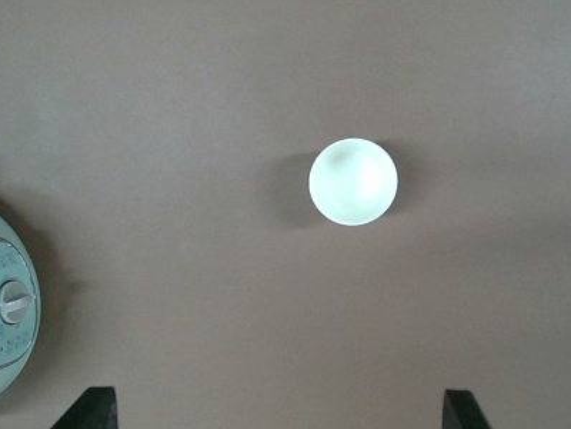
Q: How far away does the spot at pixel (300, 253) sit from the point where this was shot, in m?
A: 0.581 m
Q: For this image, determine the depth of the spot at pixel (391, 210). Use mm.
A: 569 mm
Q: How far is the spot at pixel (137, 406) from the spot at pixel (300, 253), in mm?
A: 247 mm
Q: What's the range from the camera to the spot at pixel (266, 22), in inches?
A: 21.8 in
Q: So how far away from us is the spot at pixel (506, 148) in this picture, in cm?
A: 55.2 cm
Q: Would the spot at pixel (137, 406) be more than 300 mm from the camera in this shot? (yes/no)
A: yes
